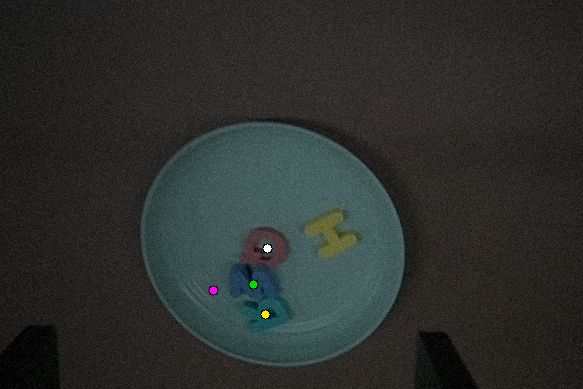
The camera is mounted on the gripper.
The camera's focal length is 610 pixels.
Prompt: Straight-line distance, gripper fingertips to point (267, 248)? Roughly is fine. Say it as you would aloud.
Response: thirty-one centimetres

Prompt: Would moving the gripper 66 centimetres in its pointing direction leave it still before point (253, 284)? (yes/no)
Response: no

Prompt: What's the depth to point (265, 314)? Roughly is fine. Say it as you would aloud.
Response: forty-eight centimetres

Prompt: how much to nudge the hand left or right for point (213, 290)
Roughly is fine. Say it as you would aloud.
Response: left four centimetres

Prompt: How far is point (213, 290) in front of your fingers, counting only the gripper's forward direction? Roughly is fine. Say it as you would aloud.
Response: thirty-two centimetres

